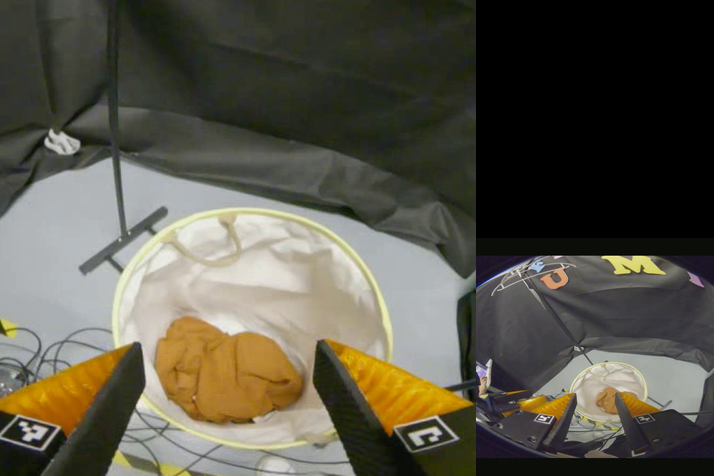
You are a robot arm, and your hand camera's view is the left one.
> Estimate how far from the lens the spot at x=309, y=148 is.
about 39.3 in
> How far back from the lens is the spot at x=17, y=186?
about 38.5 in
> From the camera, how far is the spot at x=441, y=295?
about 43.0 in
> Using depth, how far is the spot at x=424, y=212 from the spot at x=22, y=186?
about 53.0 in
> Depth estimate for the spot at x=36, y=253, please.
about 35.2 in
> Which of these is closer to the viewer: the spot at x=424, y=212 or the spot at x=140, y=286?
the spot at x=140, y=286
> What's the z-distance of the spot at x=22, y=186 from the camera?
about 39.2 in
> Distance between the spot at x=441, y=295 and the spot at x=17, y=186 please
about 59.3 in
